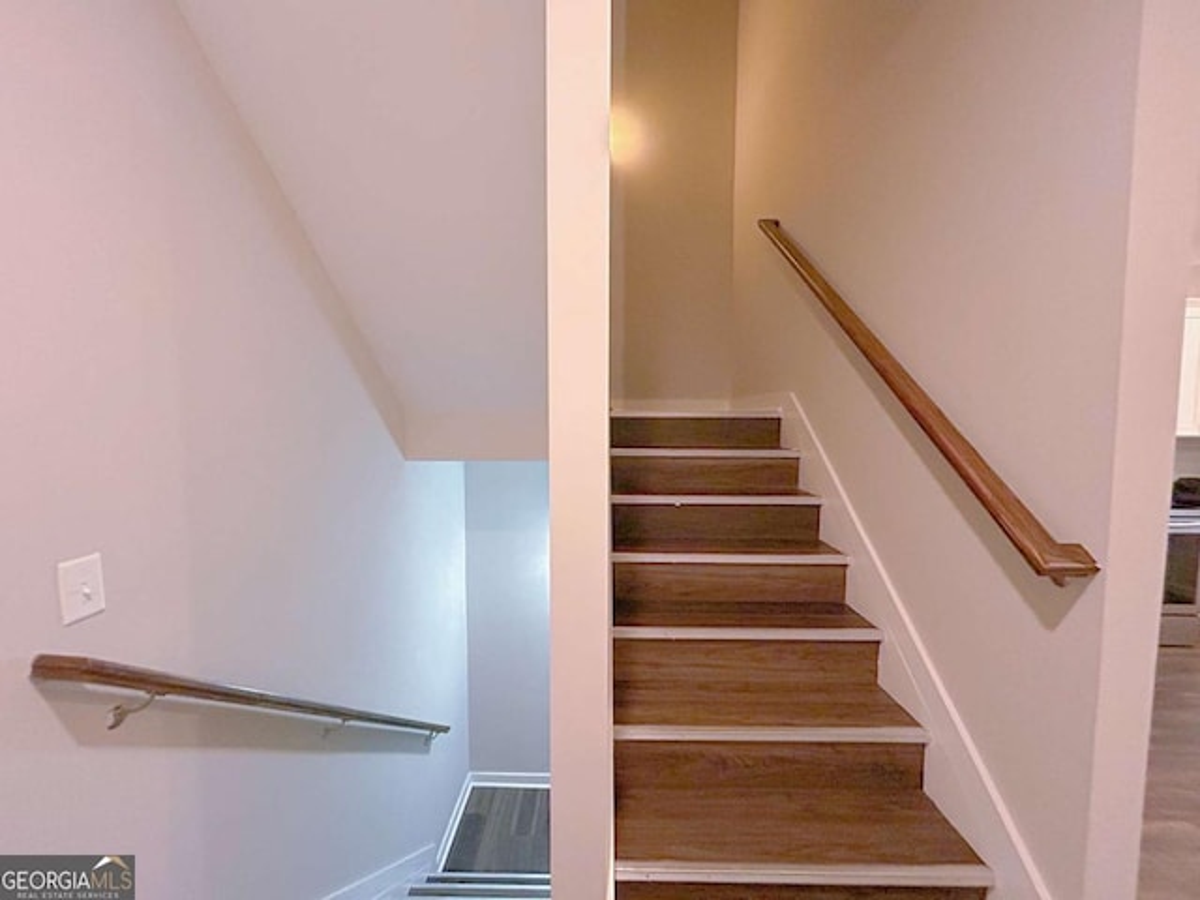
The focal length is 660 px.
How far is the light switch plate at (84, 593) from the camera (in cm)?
129.6
